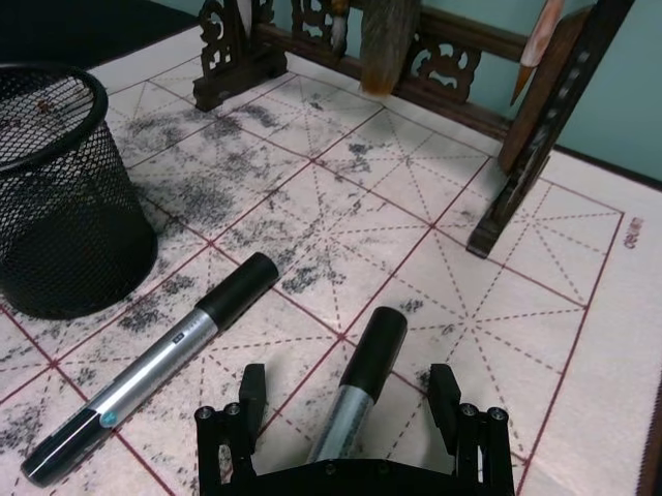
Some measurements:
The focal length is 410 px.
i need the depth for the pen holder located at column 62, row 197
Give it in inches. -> about 6.6 in
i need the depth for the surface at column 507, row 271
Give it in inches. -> about 9.5 in
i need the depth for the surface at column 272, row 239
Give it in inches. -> about 9.9 in
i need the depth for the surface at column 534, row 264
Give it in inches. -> about 9.7 in
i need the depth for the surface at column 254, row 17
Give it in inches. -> about 12.1 in
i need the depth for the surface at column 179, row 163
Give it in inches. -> about 11.7 in
